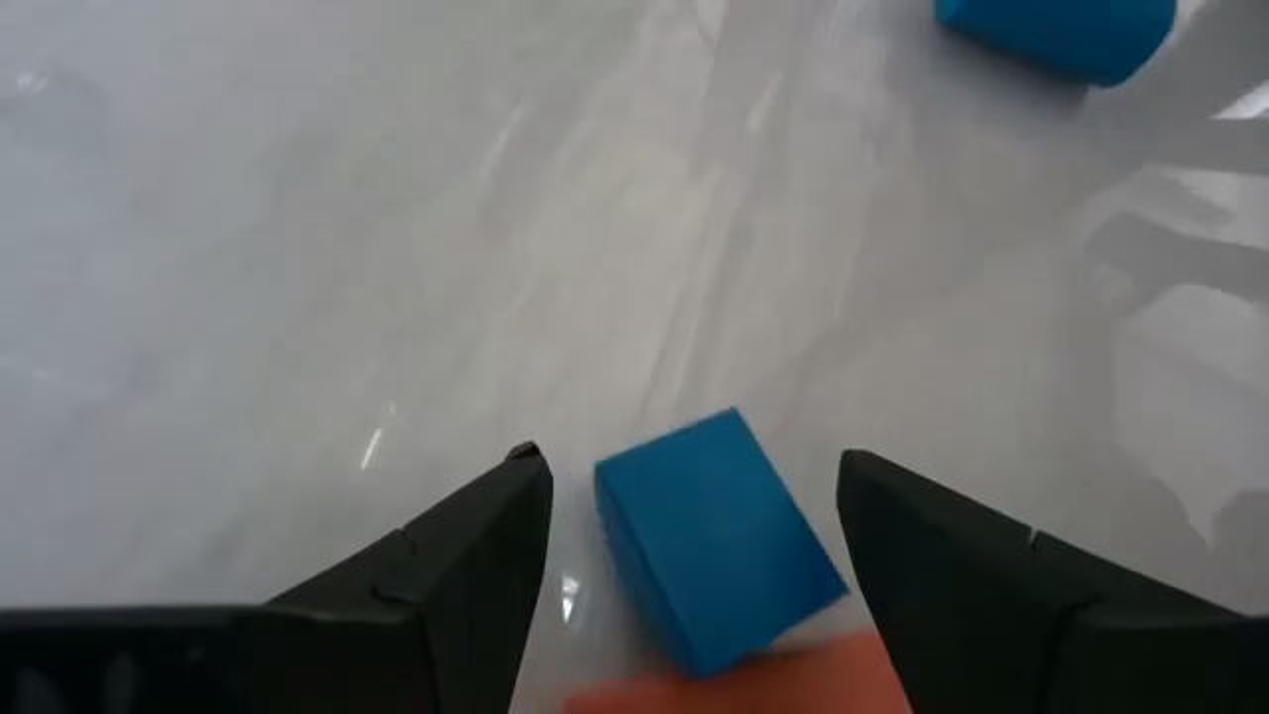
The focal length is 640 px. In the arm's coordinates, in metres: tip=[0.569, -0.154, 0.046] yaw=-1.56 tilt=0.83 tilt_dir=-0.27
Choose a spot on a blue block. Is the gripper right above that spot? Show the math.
Blue block: pixel (716, 540)
Going straight down, the gripper lands at: (693, 478)
Error right in the image ~ 0.004 m
Error up in the image ~ -0.010 m
Image right, in the arm's axes = (cos(yaw), sin(yaw)) = (cos(-1.56), sin(-1.56)) = (0.011, -1.000)
Image up, in the arm's axes = (-sin(yaw), cos(yaw)) = (1.000, 0.011)
Move = error right * image right + error up * image up = 0.004 * (0.011, -1.000) + (-0.010) * (1.000, 0.011) = (-0.010, -0.004) m
New position = tip + move = (0.569, -0.154) + (-0.010, -0.004) = (0.559, -0.158) m
Length of the move = sqrt((-0.010)**2 + (-0.004)**2) = 0.011 m
Lined up (within 0.02 m)? 0.011 < 0.02, so yes
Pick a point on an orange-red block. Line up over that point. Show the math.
Orange-red block: pixel (764, 681)
Going straight down, the gripper lands at: (693, 478)
Error right in the image ~ 0.018 m
Error up in the image ~ -0.032 m
Image right, in the arm's axes = (cos(yaw), sin(yaw)) = (cos(-1.56), sin(-1.56)) = (0.011, -1.000)
Image up, in the arm's axes = (-sin(yaw), cos(yaw)) = (1.000, 0.011)
Move = error right * image right + error up * image up = 0.018 * (0.011, -1.000) + (-0.032) * (1.000, 0.011) = (-0.032, -0.018) m
New position = tip + move = (0.569, -0.154) + (-0.032, -0.018) = (0.537, -0.172) m
Length of the move = sqrt((-0.032)**2 + (-0.018)**2) = 0.037 m
Lined up to begin with (within 0.02 m)? 0.037 >= 0.02, so no
